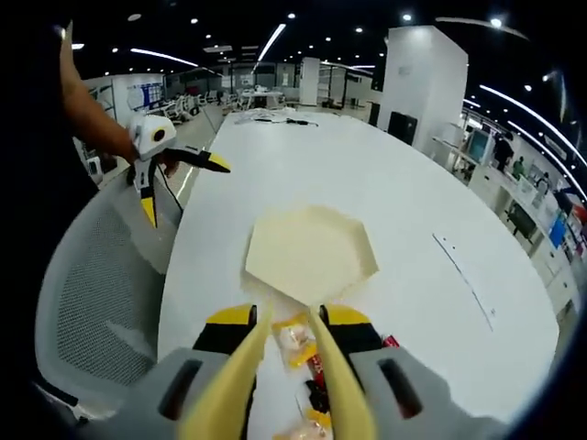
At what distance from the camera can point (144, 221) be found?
0.306 metres

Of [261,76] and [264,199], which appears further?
[261,76]

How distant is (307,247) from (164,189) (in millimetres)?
348

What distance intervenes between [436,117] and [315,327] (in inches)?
125.23

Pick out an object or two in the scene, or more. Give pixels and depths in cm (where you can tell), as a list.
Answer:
- grey mesh chair [92, 302]
- cream hexagonal tray [312, 257]: 32.0 cm
- orange packet [295, 337]: 20.4 cm

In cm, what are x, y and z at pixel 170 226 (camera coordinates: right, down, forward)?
(-26.7, 1.1, 37.0)

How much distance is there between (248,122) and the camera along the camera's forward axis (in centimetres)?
112.2

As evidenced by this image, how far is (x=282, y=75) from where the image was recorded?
511.9cm

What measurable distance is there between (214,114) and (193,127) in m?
4.397

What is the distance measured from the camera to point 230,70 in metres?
4.798

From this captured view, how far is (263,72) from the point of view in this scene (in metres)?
5.011

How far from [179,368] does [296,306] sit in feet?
0.738

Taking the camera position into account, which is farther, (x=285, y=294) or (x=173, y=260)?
(x=173, y=260)

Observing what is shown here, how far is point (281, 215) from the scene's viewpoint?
14.49 inches

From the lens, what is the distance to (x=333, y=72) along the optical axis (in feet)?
15.919

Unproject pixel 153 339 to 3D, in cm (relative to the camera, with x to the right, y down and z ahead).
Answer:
(-20.5, 17.6, 19.4)

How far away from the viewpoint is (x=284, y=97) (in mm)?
5107

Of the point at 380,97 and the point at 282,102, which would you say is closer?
the point at 380,97
